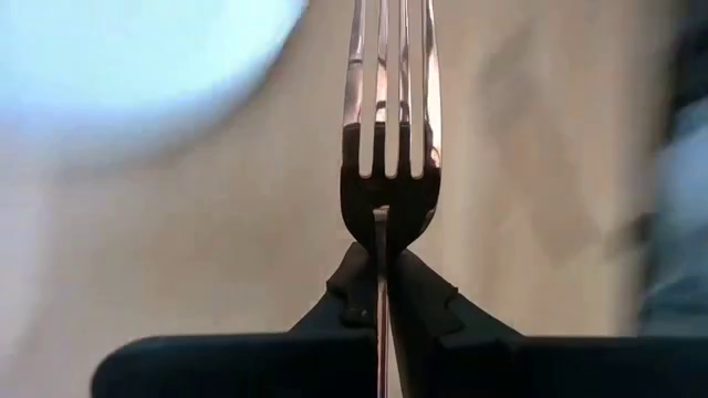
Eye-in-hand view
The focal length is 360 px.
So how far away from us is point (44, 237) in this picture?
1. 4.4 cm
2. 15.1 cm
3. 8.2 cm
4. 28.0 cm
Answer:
2
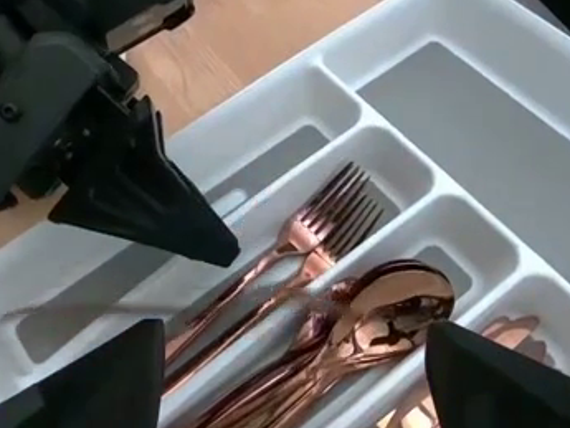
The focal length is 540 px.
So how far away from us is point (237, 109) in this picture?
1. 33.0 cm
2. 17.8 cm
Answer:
1
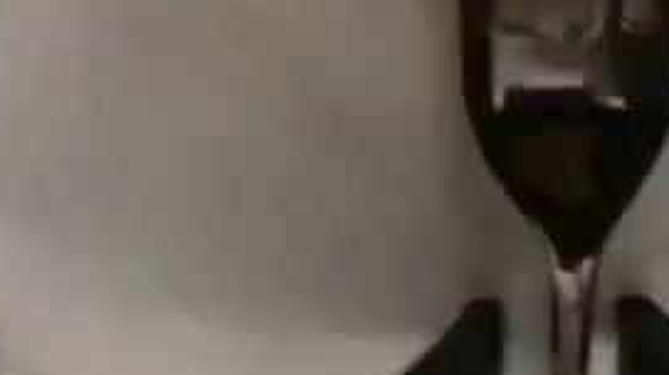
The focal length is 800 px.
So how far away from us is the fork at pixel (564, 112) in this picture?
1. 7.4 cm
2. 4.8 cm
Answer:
1
